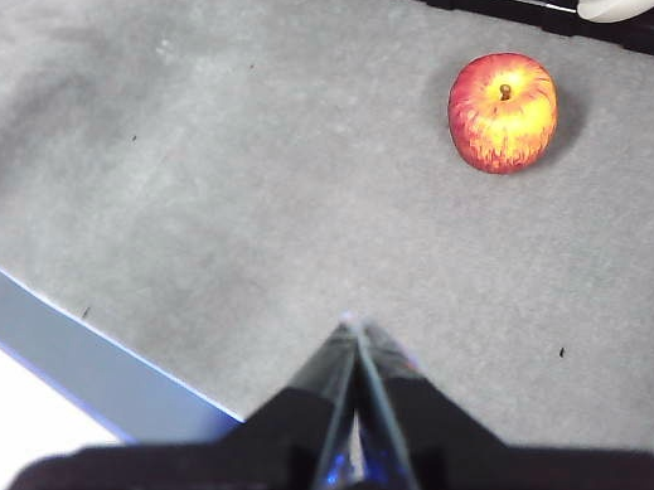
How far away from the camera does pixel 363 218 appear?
415 mm

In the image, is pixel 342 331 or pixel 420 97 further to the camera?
pixel 420 97

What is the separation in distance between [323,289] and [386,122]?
0.463 ft

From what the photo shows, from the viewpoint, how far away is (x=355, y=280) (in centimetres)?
39.9

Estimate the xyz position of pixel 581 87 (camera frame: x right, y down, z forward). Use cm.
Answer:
(18.4, -11.4, 40.1)

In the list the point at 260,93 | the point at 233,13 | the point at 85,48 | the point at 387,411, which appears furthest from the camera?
the point at 85,48

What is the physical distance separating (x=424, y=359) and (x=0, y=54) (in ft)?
1.82

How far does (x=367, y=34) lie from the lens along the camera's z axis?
0.48 metres

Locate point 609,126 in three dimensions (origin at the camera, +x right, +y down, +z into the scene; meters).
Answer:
(0.196, -0.082, 0.383)

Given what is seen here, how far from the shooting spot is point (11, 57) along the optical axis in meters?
0.61

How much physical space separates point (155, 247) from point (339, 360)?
380 mm

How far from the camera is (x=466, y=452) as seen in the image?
0.06 meters

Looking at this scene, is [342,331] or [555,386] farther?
[555,386]

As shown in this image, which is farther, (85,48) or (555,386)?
(85,48)

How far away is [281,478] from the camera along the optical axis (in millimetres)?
55

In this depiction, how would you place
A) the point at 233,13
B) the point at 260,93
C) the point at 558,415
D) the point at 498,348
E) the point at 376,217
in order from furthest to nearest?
the point at 233,13 > the point at 260,93 > the point at 376,217 > the point at 498,348 > the point at 558,415

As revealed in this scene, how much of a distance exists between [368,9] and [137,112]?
8.97 inches

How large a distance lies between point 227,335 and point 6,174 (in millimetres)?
292

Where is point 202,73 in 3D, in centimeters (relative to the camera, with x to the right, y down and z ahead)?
(-11.3, -15.6, 52.1)

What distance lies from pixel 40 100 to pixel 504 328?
1.601 ft

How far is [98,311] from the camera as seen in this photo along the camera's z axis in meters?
0.45

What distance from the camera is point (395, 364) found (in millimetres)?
107

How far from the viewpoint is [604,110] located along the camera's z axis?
38.9cm
